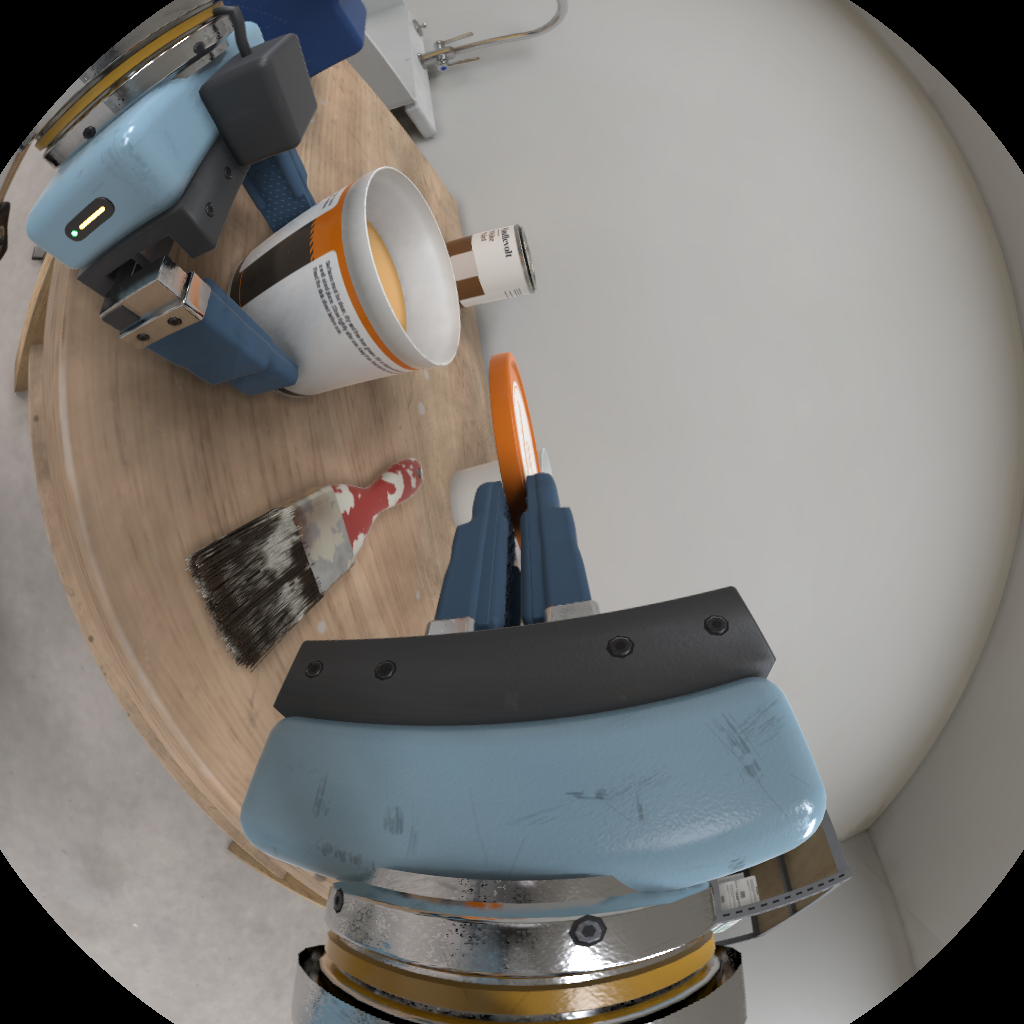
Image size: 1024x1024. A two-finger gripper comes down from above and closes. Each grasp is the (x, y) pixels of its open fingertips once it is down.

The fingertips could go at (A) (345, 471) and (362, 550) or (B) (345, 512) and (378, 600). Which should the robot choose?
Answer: A

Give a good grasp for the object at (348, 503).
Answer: [[326, 466], [357, 565]]

